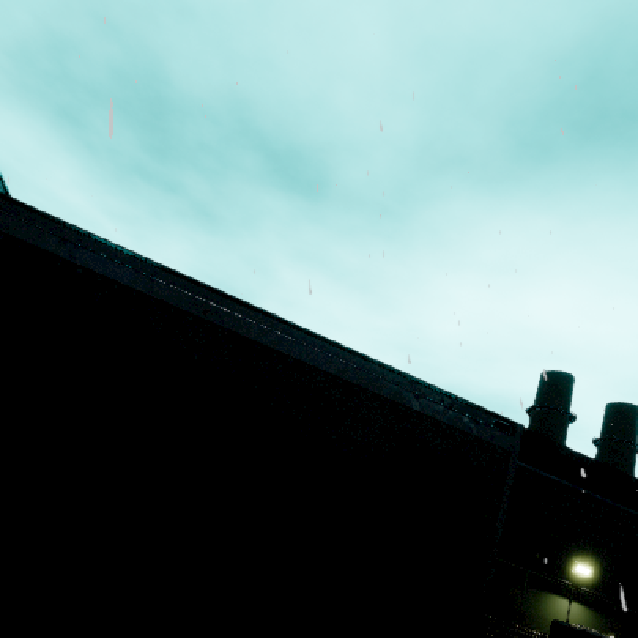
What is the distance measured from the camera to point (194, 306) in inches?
127

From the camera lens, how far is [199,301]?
3.25 m

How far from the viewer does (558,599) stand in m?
13.4

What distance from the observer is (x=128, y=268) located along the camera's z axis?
3.16 m

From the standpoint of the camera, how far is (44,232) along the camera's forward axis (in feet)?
10.0

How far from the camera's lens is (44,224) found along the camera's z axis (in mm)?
3127

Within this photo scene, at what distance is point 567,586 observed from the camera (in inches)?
535

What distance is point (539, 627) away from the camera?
12.9 metres
